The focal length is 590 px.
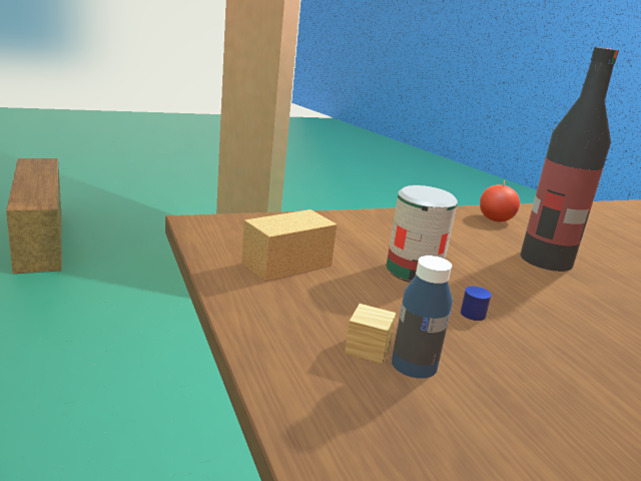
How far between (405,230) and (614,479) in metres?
0.356

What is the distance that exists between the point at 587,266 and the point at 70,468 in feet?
3.931

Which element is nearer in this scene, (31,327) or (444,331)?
(444,331)

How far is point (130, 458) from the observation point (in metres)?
1.413

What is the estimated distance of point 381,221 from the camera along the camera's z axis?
0.945 metres

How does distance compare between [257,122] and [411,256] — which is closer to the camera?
[411,256]

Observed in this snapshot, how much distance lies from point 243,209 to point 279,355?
5.593ft

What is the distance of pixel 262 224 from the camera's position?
716 mm

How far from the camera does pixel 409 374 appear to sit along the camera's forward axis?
1.840 ft

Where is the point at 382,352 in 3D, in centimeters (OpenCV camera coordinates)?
(6.0, 10.8, 57.0)

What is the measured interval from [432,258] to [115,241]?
221.5cm

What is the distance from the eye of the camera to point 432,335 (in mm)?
543

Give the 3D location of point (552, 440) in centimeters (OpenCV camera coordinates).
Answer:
(19.7, 16.9, 49.9)

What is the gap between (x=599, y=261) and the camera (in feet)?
2.931

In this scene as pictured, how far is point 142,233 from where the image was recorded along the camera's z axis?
2632mm

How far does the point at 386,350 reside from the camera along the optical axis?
58.3 centimetres

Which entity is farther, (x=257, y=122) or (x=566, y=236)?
(x=257, y=122)
